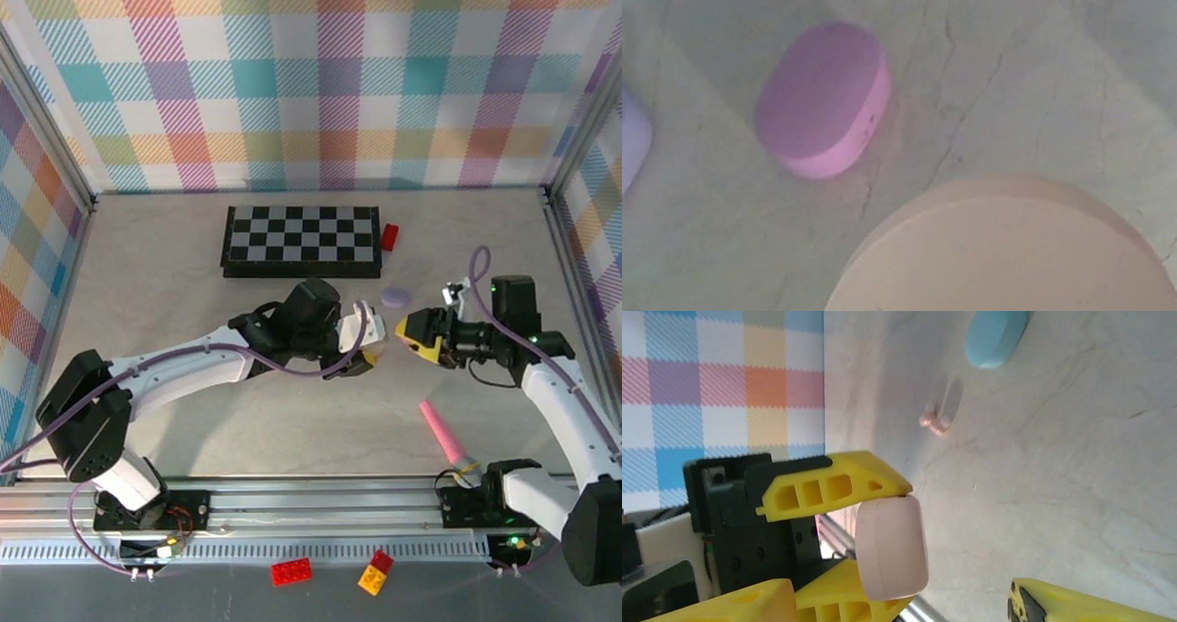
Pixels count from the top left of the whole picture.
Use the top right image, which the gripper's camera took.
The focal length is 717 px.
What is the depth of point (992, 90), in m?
0.282
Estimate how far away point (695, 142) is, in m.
0.286
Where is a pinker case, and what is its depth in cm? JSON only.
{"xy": [826, 95], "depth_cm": 26.0}
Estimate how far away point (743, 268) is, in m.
0.263
